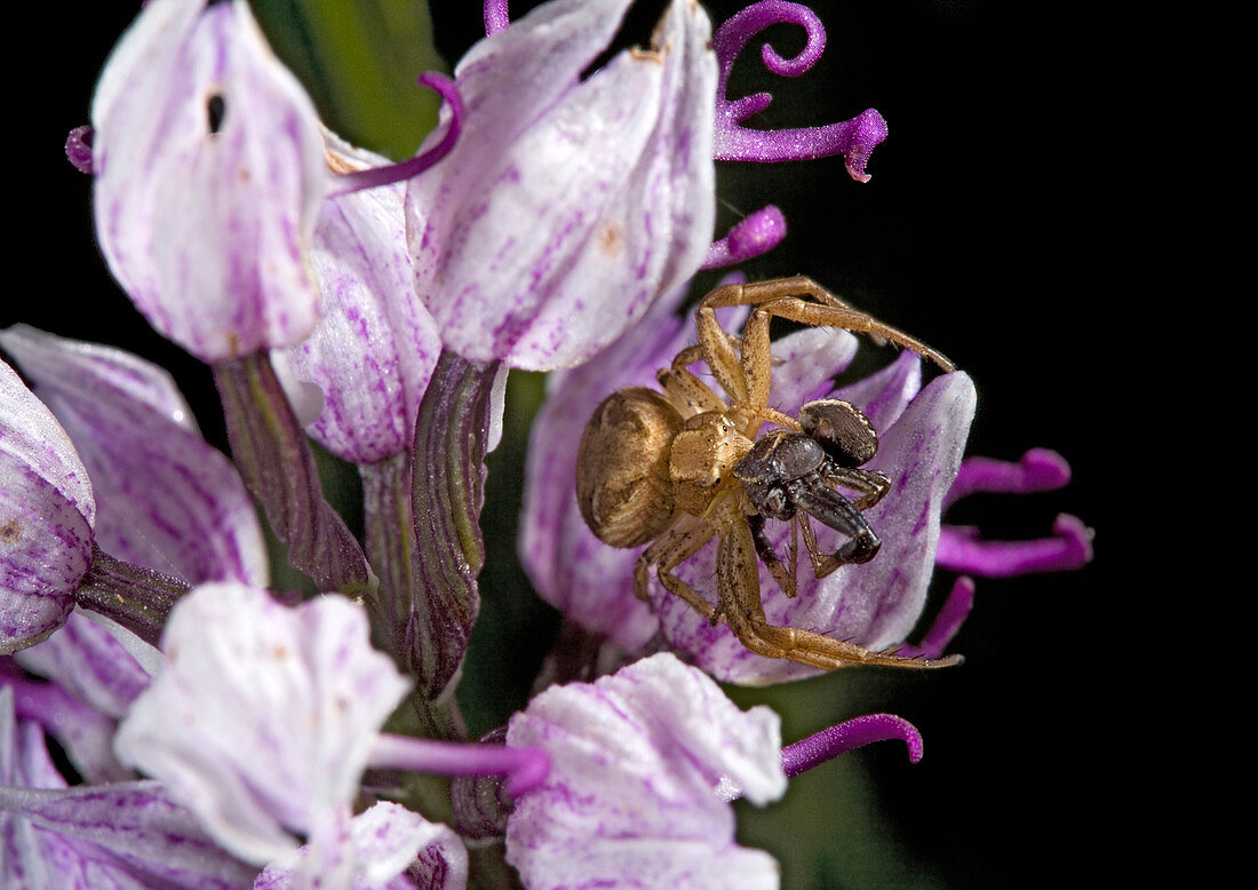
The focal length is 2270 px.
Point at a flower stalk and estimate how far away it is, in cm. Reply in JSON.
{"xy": [286, 476], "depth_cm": 7.8}
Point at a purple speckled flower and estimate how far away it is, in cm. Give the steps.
Location: (364, 324)
Edge pixels: (361, 150), (364, 462)
Size in the image = √((364 − 361)² + (462 − 150)²) = 312 px
Actual size ≈ 1.2 cm
Distance from the camera = focal length × actual size ÷ size in the image = 2270 × 1.2 ÷ 312 = 8.7 cm
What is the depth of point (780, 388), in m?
0.088
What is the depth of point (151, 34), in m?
0.070
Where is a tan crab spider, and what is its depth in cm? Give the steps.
Location: (739, 474)
Edge pixels: (719, 288), (765, 654)
Size in the image = √((765 − 719)² + (654 − 288)²) = 369 px
Actual size ≈ 1.4 cm
Distance from the camera = focal length × actual size ÷ size in the image = 2270 × 1.4 ÷ 369 = 8.6 cm
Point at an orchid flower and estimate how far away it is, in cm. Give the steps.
Location: (817, 602)
Edge pixels: (525, 511), (1073, 526)
Size in the image = √((1073 − 525)² + (526 − 511)²) = 548 px
Actual size ≈ 2.1 cm
Distance from the camera = focal length × actual size ÷ size in the image = 2270 × 2.1 ÷ 548 = 8.7 cm
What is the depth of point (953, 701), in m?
0.105
